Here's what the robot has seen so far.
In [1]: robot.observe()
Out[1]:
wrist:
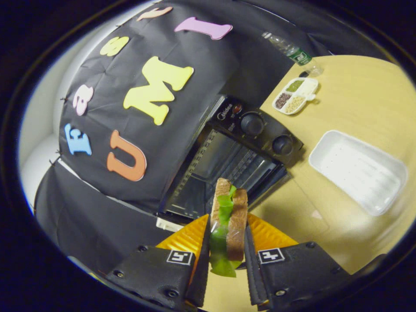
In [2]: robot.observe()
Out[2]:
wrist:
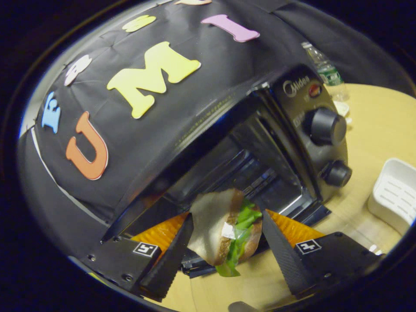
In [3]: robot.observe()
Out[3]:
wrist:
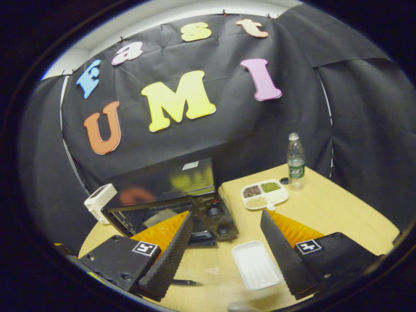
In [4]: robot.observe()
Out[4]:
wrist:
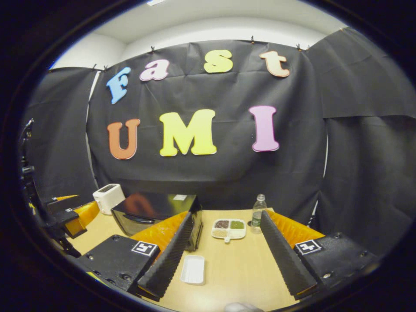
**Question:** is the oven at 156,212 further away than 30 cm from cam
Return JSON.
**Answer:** {"result": true}

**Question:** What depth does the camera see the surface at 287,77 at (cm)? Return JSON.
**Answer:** {"result_cm": 64.2}

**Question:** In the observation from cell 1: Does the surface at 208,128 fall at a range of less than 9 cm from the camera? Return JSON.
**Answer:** {"result": false}

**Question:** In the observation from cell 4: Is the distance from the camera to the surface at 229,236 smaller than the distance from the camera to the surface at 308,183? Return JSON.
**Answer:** {"result": true}

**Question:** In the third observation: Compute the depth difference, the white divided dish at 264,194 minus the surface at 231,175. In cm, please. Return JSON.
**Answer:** {"result_cm": -24.9}

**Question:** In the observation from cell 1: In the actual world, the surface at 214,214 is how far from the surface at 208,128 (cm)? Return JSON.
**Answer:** {"result_cm": 12.2}

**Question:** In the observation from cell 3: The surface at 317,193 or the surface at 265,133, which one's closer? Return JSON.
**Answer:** {"result": "surface at 317,193"}

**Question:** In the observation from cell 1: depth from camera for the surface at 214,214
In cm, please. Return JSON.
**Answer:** {"result_cm": 11.5}

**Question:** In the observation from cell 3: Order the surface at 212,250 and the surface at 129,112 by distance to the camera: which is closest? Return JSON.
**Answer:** {"result": "surface at 212,250"}

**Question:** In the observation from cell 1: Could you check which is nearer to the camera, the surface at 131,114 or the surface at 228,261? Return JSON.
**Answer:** {"result": "surface at 228,261"}

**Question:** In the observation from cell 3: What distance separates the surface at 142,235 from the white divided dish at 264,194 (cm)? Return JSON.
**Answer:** {"result_cm": 44.2}

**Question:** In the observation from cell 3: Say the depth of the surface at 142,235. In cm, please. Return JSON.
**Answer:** {"result_cm": 8.9}

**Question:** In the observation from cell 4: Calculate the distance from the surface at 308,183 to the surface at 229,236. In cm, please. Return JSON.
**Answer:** {"result_cm": 61.4}

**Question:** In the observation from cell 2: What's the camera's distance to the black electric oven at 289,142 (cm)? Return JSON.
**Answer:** {"result_cm": 9.7}

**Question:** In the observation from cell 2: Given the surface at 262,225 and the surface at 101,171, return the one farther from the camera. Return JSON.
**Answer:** {"result": "surface at 101,171"}

